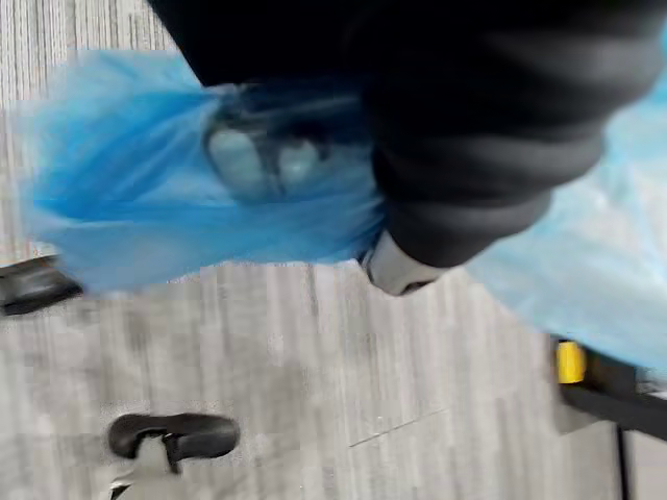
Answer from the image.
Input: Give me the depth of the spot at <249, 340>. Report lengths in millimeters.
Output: approx. 581 mm
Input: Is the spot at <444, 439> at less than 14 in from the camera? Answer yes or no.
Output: no
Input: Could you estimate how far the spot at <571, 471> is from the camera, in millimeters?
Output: approx. 1152 mm
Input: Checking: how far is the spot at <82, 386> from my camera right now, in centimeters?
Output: approx. 46.0 cm
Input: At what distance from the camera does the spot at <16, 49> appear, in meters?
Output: approx. 0.430 m
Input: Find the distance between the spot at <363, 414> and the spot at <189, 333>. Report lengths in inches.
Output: approx. 16.1 in
